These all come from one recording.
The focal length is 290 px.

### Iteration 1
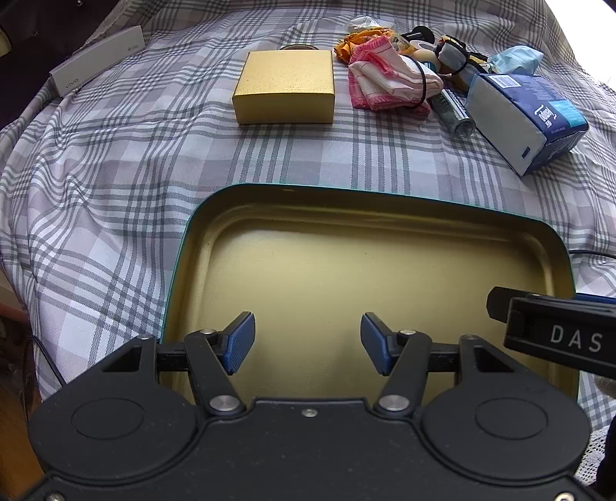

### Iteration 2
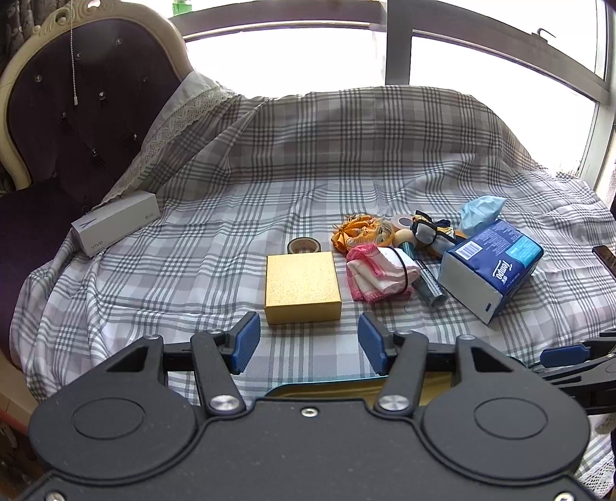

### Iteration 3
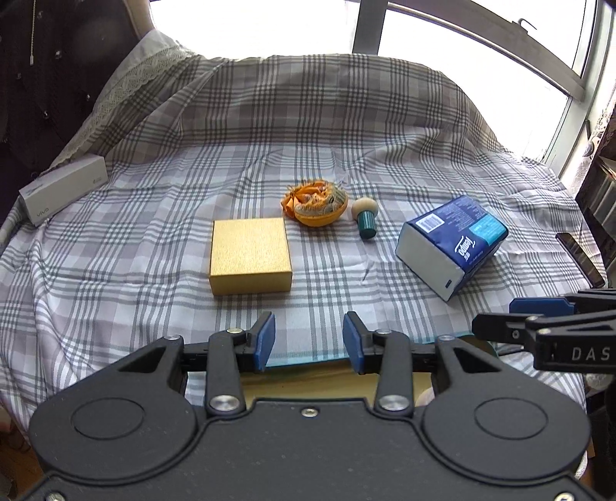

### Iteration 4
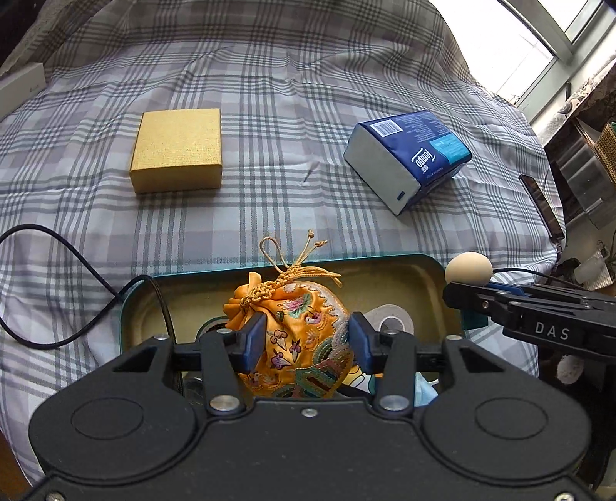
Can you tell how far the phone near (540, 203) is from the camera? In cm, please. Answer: 47.7cm
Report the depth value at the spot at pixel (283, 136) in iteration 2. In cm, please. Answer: 60.1cm
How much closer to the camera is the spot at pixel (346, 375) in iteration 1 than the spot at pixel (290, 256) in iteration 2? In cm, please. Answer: 20.4cm
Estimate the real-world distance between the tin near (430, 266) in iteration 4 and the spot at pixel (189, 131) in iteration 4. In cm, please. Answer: 28.1cm
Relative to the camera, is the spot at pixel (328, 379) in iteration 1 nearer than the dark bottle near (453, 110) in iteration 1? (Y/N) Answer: Y
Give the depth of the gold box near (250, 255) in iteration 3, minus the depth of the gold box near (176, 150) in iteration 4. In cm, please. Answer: 7.3cm
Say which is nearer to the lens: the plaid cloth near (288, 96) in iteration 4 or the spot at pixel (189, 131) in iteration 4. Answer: the spot at pixel (189, 131) in iteration 4
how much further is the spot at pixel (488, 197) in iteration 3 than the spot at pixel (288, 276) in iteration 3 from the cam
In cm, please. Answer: 21.5cm
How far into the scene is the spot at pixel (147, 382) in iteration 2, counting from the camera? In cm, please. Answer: 6.1cm
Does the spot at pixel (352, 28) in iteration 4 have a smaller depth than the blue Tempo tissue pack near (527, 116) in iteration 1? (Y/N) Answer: N
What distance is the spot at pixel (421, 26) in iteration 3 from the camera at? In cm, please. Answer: 62.7cm
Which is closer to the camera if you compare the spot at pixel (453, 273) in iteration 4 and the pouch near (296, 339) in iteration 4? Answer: the pouch near (296, 339) in iteration 4
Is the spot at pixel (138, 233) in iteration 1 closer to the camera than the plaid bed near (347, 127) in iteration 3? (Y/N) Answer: Y
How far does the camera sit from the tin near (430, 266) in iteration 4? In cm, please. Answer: 28.6cm
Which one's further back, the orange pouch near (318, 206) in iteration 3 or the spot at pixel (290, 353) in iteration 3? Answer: the orange pouch near (318, 206) in iteration 3
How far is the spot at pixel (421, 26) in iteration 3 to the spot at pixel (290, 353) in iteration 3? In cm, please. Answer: 93.5cm
